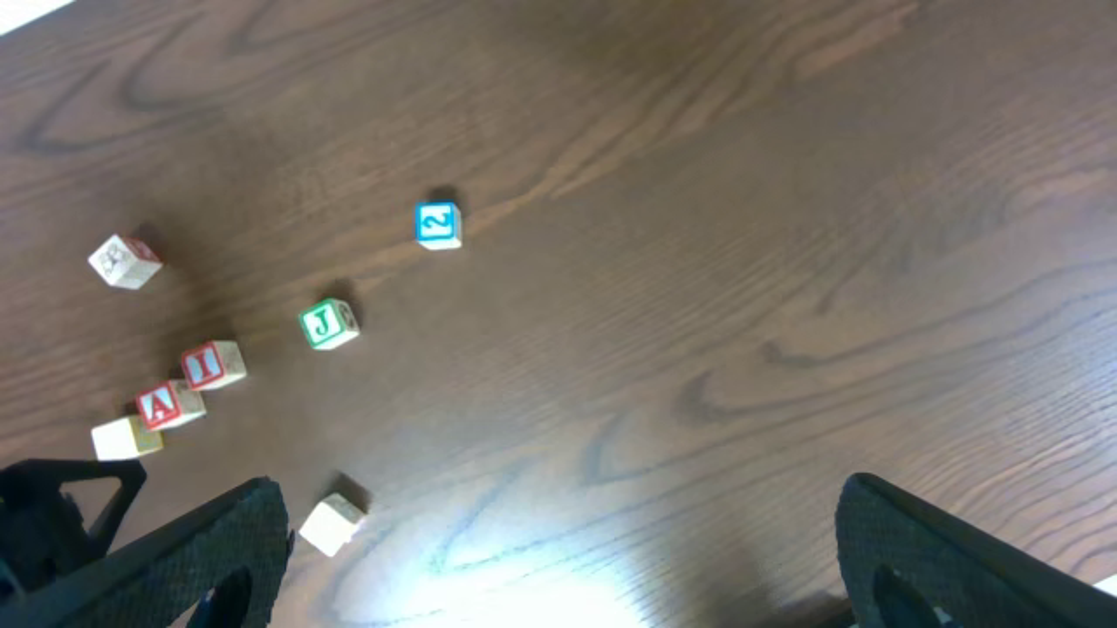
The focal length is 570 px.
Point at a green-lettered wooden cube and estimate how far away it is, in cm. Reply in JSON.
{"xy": [327, 321], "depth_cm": 43.2}
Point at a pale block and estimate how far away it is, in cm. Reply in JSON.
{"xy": [126, 442], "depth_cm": 43.0}
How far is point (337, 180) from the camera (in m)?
0.47
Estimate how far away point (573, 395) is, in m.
0.45
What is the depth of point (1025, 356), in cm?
44.0
